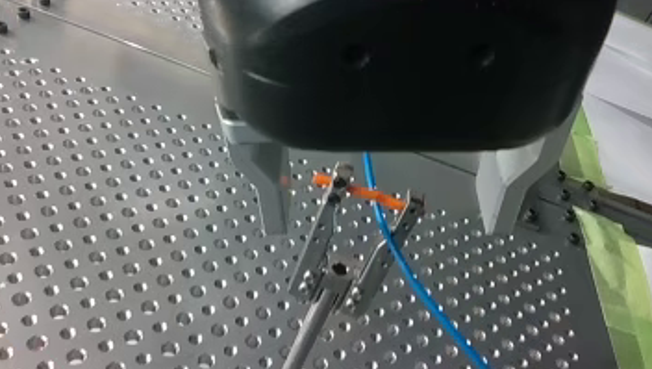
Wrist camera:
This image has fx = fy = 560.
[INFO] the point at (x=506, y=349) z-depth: 36.6 centimeters
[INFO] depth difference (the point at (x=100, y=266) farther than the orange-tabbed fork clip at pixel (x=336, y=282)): 11.5 centimeters
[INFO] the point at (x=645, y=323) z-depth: 42.4 centimeters
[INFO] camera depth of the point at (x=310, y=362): 31.8 centimeters
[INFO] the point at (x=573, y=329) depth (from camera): 39.8 centimeters
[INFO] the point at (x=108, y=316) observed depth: 30.4 centimeters
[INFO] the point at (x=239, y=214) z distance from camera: 38.5 centimeters
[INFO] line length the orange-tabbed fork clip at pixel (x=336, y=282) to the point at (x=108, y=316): 15.6 centimeters
